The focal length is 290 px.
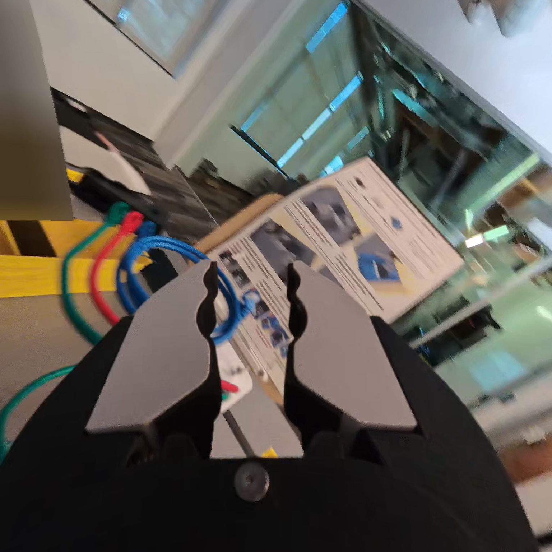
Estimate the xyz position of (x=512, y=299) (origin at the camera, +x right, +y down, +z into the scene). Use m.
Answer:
(3.515, 0.373, 4.650)

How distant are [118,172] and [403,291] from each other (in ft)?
1.50

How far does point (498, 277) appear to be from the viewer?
4.38 m

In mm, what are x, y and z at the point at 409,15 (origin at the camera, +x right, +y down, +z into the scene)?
(1092, -2163, 2549)

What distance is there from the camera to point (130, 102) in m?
2.88

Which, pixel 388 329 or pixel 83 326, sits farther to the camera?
pixel 83 326

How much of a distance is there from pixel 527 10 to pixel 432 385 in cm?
312.8

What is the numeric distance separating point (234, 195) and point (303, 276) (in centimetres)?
505.4

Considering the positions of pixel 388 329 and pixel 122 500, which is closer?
pixel 122 500

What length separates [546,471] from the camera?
2.24 meters

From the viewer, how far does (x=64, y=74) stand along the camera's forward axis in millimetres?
2337

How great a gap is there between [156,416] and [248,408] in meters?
0.61

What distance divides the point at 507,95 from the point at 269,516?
3.17 meters

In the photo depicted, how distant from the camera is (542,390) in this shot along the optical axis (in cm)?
333.1

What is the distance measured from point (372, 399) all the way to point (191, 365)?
0.150 ft

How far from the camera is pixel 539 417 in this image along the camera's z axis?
365.4cm

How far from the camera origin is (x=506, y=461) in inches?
91.97

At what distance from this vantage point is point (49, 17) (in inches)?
79.37

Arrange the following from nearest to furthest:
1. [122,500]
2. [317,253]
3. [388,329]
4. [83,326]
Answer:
[122,500] < [388,329] < [83,326] < [317,253]

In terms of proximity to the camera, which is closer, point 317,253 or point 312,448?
point 312,448

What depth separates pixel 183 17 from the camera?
8.794 feet

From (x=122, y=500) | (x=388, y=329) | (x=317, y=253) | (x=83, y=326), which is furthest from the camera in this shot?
(x=317, y=253)

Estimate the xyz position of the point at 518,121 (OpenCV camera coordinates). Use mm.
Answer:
(1768, -1130, 2307)
